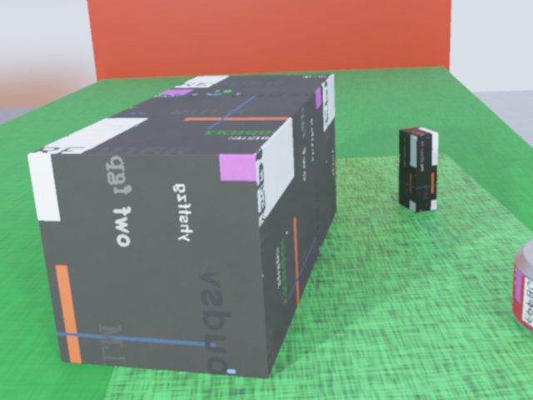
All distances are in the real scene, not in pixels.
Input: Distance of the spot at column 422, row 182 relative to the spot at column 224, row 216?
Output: 25.6cm
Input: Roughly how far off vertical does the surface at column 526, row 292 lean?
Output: 0°
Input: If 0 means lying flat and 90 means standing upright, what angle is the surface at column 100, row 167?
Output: 90°
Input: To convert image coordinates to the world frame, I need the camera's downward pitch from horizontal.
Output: 18°
